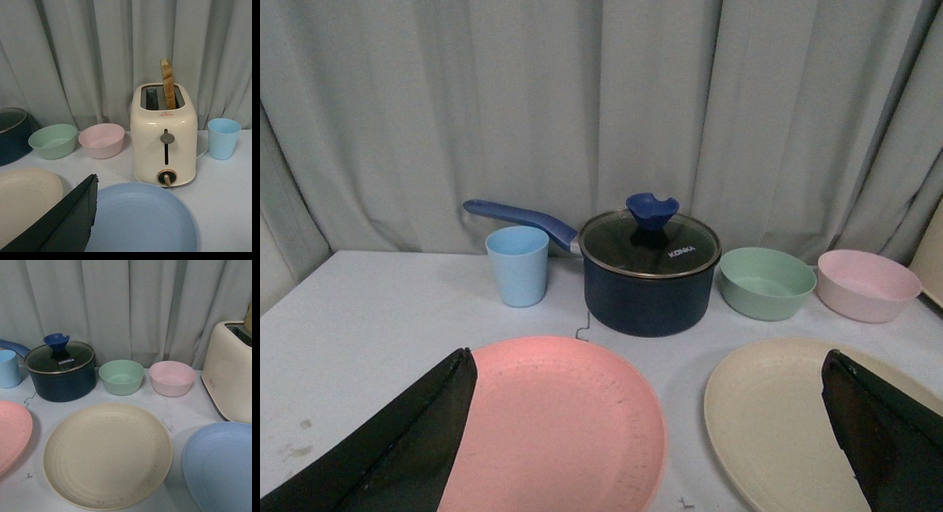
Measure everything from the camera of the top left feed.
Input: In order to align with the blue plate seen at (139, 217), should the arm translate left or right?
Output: Left.
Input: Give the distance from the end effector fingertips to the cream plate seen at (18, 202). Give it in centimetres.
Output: 43.5cm.
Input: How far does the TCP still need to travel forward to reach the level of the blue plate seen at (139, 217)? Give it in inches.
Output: 6.5in.
